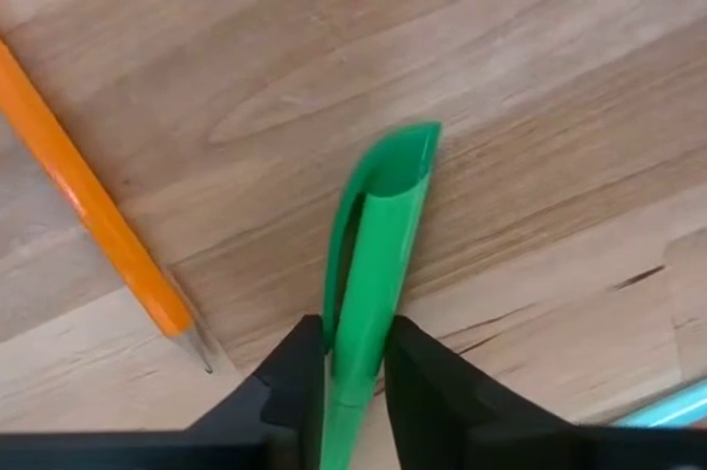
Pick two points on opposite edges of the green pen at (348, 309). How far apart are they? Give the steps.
Actual size ≈ 1.6 cm
Endpoints: (324, 303), (392, 321)
Size in the image = √((392 - 324)² + (321 - 303)²) = 70 px
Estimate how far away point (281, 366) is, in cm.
7.8
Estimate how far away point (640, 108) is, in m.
0.093
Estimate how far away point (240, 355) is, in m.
0.114
